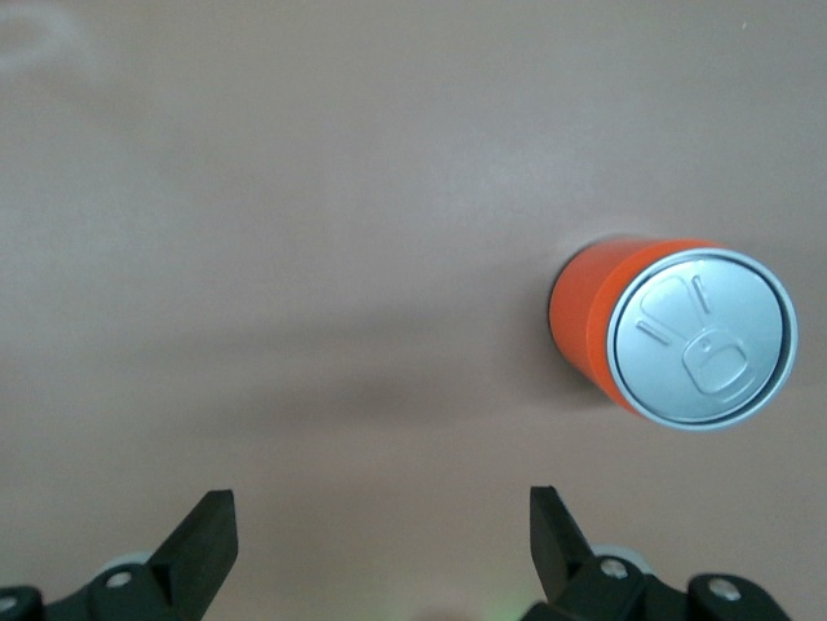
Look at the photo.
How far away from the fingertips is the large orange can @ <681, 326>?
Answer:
37.1 cm
